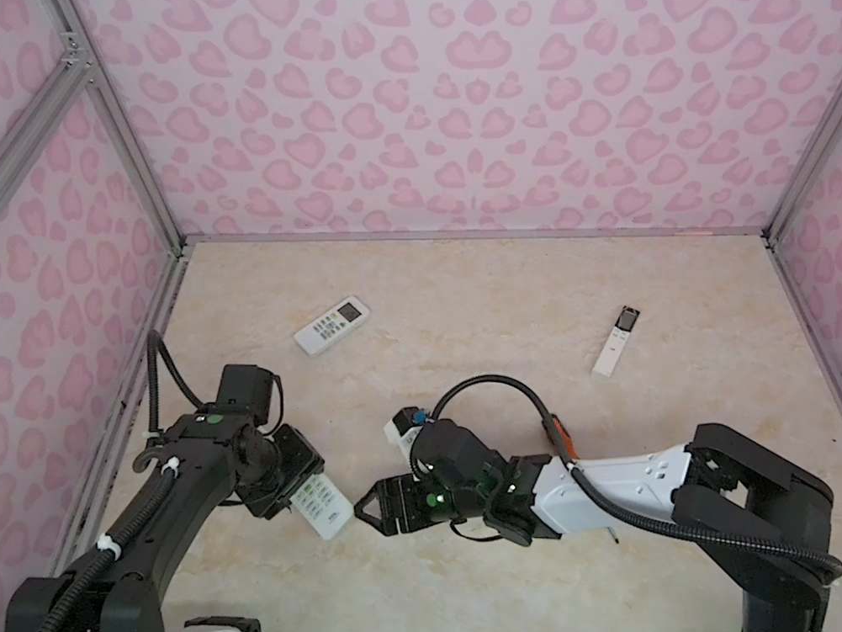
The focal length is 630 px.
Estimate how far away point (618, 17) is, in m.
0.949
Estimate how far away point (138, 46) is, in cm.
96.2
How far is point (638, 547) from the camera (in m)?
0.856
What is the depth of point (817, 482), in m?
0.509
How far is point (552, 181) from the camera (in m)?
1.177
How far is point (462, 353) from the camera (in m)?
1.061
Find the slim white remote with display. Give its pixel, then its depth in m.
(619, 334), 1.060 m
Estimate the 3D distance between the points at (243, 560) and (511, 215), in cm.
75.5
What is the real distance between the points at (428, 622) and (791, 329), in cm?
78.0
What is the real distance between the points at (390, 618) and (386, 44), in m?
0.817
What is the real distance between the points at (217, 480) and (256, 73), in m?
0.670
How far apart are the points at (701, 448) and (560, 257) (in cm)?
71.6
